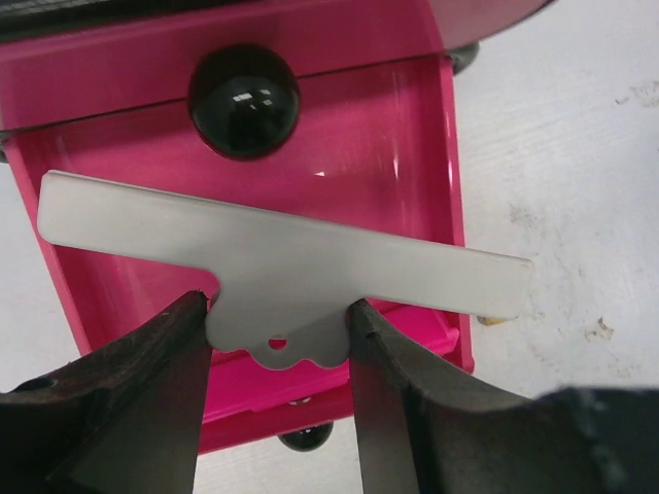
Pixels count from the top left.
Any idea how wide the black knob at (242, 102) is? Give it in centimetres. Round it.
3 centimetres
